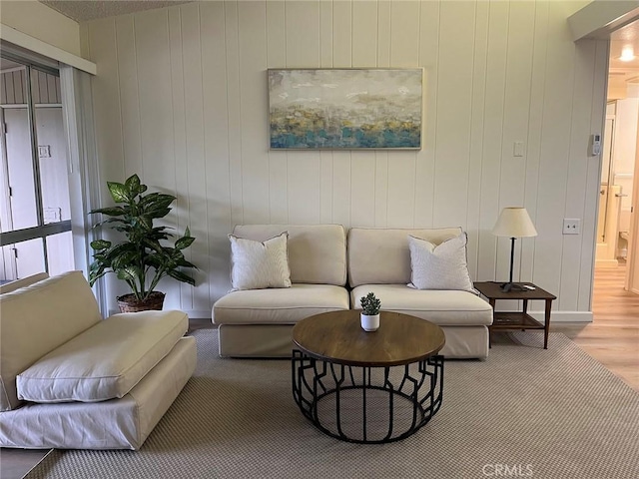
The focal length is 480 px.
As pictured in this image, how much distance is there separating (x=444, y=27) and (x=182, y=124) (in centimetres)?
229

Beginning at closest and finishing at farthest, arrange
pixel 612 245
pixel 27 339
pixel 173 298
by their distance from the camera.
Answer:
pixel 27 339
pixel 173 298
pixel 612 245

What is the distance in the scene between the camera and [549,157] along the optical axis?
4.00m

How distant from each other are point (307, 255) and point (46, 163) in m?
2.11

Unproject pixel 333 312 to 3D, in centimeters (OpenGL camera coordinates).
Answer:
(9, -44, -292)

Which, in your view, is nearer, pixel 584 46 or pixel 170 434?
pixel 170 434

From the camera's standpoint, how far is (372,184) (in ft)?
13.4

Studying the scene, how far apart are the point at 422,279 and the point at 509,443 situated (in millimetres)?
1427

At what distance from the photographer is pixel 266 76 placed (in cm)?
400

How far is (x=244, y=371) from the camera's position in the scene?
3.13 meters

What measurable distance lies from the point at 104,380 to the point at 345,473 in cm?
112

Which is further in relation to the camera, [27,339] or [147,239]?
[147,239]

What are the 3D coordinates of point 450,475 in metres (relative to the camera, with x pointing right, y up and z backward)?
(0.55, -0.99, -2.04)

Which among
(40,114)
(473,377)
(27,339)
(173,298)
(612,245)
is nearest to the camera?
(27,339)

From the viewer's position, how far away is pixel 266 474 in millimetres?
2062

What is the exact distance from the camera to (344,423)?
8.05 ft

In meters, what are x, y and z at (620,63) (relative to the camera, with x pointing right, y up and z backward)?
(3.30, 1.93, -5.31)

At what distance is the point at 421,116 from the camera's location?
396cm

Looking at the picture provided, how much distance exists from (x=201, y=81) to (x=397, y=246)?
212 cm

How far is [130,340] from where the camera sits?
2.44m

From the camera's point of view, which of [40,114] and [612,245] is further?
[612,245]

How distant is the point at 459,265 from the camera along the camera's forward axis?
11.6ft

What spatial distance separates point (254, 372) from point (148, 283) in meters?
1.63
